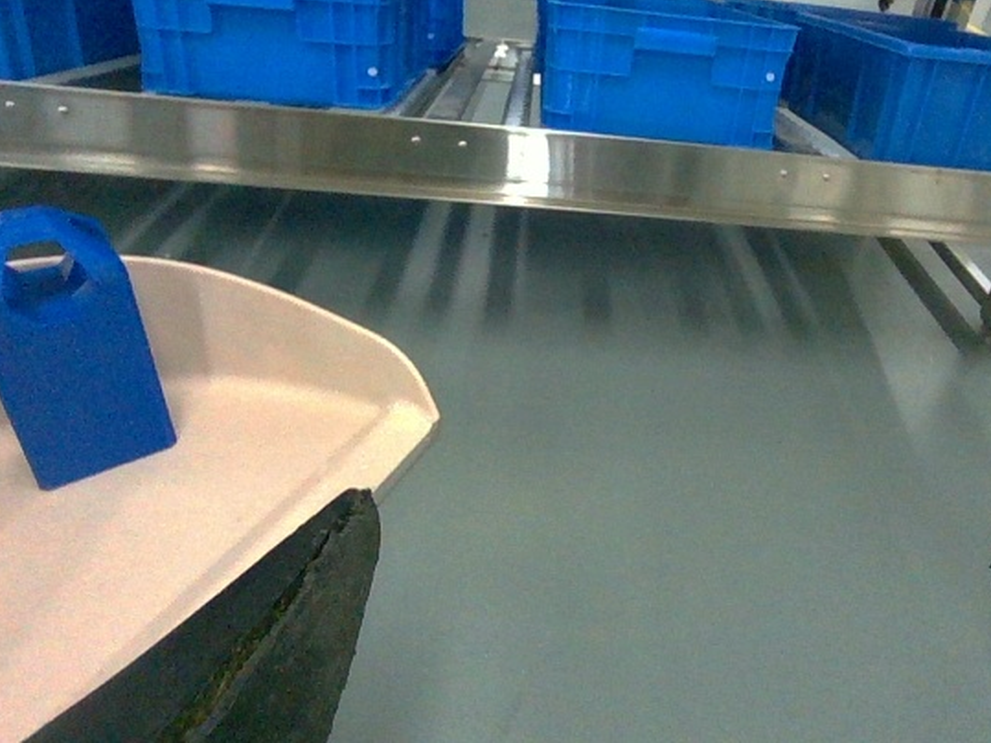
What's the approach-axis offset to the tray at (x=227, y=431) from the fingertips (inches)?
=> 5.7 inches
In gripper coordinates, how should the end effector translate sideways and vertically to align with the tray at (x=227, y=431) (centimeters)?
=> left: 15.3 centimeters / down: 11.2 centimeters
